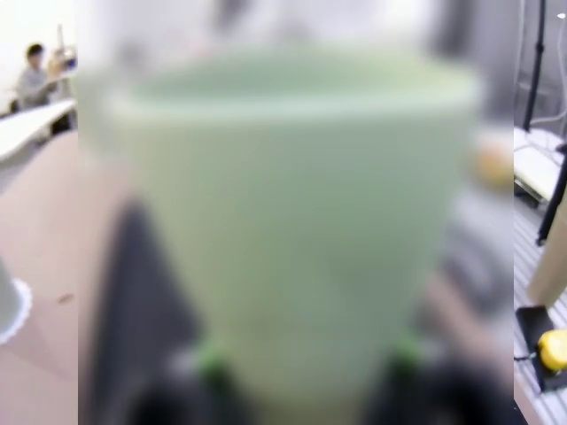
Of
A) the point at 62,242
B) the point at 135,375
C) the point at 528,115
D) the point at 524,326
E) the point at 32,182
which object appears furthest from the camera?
the point at 528,115

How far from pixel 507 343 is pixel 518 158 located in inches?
23.45

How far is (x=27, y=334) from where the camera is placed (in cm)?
20.6

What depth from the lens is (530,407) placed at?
15.3 centimetres

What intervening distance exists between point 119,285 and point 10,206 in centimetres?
32.5

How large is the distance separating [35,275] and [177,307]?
0.18 meters

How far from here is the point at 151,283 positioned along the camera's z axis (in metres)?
0.27

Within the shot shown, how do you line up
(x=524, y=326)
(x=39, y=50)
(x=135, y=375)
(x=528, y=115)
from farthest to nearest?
(x=39, y=50), (x=528, y=115), (x=524, y=326), (x=135, y=375)

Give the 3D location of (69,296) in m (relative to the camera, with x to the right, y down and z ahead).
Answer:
(-0.200, 0.073, 0.249)

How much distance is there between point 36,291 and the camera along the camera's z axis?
24.9 centimetres

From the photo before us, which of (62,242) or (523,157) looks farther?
(523,157)

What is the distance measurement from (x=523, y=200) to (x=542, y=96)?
1.87 metres

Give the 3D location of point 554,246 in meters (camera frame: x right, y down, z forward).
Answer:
(0.405, 0.043, 0.358)

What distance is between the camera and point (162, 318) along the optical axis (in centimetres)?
23.5

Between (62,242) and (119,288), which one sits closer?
(119,288)

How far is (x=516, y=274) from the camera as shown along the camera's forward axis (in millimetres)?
466

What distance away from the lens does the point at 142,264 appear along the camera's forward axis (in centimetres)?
28.5

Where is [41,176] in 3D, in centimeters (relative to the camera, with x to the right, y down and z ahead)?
(-43.9, -7.5, 46.2)

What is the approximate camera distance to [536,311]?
1.234 ft

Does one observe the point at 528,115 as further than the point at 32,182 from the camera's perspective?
Yes

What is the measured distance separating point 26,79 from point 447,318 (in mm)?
3512

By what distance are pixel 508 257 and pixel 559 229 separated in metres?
0.17

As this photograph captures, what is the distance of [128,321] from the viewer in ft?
0.75
